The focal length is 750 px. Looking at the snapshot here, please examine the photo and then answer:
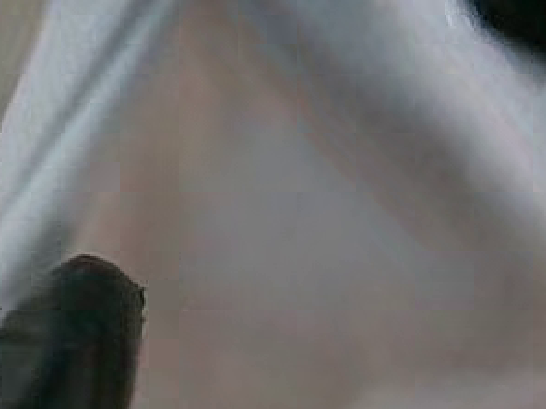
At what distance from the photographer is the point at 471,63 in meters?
0.35

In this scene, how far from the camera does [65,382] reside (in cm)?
6.8

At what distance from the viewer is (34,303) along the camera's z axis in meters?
0.08

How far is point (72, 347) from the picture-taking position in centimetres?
7.1

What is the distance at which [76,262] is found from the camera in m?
0.09
